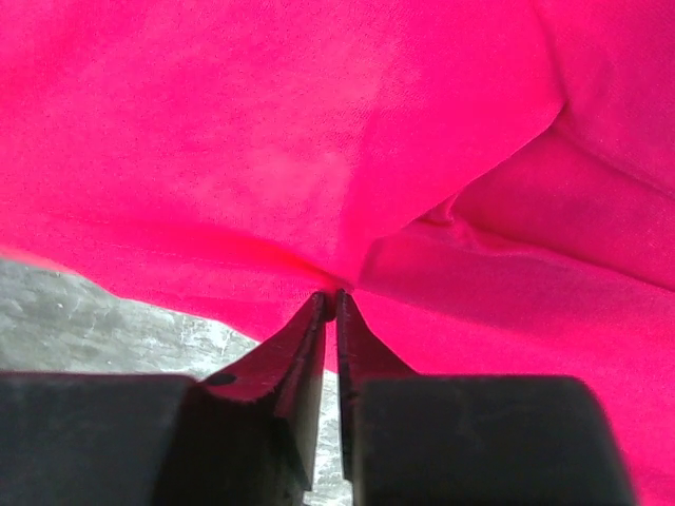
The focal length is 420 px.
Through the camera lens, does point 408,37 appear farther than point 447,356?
No

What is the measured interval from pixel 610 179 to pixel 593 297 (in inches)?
1.64

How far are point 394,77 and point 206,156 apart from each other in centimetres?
6.8

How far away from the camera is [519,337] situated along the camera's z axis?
154 millimetres

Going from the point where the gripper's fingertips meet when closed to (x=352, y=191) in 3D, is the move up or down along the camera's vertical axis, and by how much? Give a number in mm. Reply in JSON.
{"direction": "up", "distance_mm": 37}

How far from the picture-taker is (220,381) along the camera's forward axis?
7.3 centimetres

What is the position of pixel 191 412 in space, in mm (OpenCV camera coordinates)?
(-12, 13, 32)

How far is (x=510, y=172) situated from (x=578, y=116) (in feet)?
0.08

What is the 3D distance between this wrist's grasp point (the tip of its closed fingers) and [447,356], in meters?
0.06

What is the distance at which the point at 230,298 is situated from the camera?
16.5 cm

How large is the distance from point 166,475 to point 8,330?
0.30m

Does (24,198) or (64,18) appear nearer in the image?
(64,18)

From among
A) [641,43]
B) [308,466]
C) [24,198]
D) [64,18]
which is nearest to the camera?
[308,466]

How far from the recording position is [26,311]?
9.47 inches

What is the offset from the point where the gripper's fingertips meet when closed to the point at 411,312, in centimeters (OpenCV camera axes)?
(3.0, 0.5, 0.8)

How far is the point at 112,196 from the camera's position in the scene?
0.16m

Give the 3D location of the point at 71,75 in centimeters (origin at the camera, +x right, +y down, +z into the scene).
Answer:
(-9.2, -5.9, 13.7)

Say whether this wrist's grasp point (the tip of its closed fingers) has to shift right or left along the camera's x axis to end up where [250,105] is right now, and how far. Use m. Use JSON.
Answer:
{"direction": "left", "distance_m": 0.024}

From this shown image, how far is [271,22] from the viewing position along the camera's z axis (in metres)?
0.12

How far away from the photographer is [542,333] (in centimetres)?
15.1

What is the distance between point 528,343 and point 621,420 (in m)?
0.06

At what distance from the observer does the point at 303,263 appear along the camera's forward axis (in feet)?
0.48

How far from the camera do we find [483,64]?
0.11 meters

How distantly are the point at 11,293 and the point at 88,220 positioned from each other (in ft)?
0.39

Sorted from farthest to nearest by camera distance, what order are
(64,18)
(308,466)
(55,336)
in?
(55,336) > (64,18) > (308,466)

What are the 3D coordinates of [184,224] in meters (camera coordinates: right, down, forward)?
(-0.061, -0.010, 0.155)

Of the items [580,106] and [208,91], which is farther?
[208,91]
